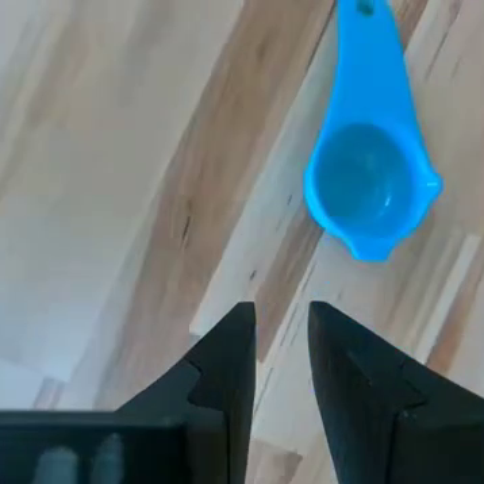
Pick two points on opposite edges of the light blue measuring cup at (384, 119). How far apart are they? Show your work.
Actual span ≈ 11.2 cm
Endpoints: (358, 258), (400, 41)
Span in the image = √((400 − 358)² + (258 − 41)²) = 221 px
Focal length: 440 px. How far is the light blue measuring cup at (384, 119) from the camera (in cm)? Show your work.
Depth = focal length × actual span ÷ span in the image = 440 × 11.2 ÷ 221 = 22.3 cm
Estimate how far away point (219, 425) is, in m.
0.050
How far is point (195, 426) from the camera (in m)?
0.036
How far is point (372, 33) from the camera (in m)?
0.218
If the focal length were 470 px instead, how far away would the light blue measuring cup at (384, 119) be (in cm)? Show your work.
Depth = focal length × actual span ÷ span in the image = 470 × 11.2 ÷ 221 = 23.8 cm
